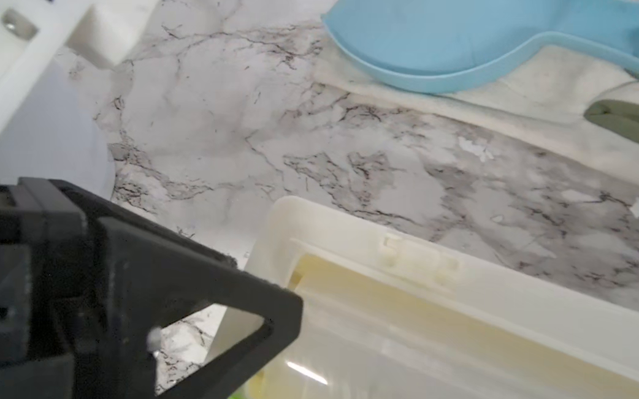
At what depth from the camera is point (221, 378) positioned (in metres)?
0.110

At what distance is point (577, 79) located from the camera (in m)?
0.253

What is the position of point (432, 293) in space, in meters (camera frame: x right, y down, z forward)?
(0.040, 0.032, 0.155)

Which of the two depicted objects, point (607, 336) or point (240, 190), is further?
point (240, 190)

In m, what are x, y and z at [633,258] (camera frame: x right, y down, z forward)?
(0.152, 0.028, 0.221)

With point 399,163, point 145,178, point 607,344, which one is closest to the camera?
point 607,344

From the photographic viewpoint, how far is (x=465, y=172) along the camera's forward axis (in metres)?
0.250

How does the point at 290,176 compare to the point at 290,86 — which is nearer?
the point at 290,176

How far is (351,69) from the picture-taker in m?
0.279

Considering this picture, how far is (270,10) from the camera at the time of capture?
0.326 metres

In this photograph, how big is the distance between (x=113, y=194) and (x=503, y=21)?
0.273 metres

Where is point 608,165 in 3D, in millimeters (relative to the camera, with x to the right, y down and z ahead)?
(146, -15, 231)

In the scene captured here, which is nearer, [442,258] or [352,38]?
[442,258]

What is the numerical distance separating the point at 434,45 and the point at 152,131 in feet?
0.657

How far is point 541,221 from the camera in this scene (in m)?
0.234

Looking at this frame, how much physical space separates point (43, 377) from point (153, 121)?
251mm

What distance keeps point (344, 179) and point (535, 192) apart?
0.103m

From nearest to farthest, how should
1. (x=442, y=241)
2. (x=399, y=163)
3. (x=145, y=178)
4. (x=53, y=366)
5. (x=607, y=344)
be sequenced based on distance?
(x=53, y=366)
(x=607, y=344)
(x=442, y=241)
(x=399, y=163)
(x=145, y=178)

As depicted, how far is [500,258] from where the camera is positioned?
228 mm

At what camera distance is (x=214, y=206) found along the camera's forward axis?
0.863ft

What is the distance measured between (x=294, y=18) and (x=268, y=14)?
2.2 centimetres

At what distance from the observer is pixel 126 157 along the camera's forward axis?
0.288 metres

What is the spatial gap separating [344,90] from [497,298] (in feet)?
0.570
